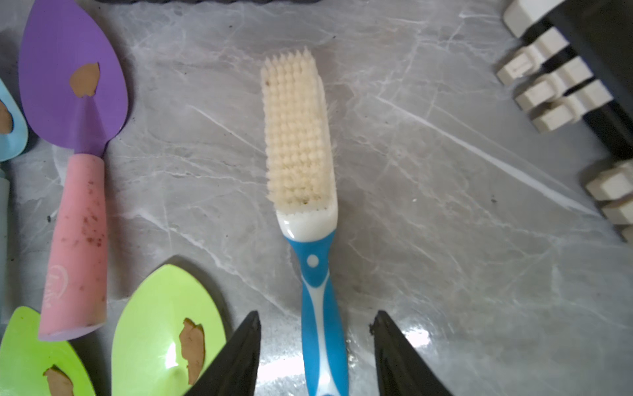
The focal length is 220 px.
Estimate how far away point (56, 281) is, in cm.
11.6
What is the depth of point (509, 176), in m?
0.126
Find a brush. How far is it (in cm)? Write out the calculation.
Location: (302, 186)
Opposite edges: (280, 227), (336, 221)
Span in pixels = sqrt((336 - 280)**2 + (227 - 221)**2) = 56 px
Physical span ~ 3.1 cm
Depth = focal length * physical span / span in pixels = 220 * 3.1 / 56 = 12.2 cm
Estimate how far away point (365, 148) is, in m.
0.137
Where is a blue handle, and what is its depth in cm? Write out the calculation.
Location: (321, 326)
Opposite edges: (302, 317), (339, 314)
Span in pixels = sqrt((339 - 302)**2 + (317 - 314)**2) = 37 px
Physical span ~ 2.1 cm
Depth = focal length * physical span / span in pixels = 220 * 2.1 / 37 = 12.5 cm
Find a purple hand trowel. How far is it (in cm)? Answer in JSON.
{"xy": [64, 42], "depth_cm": 15.6}
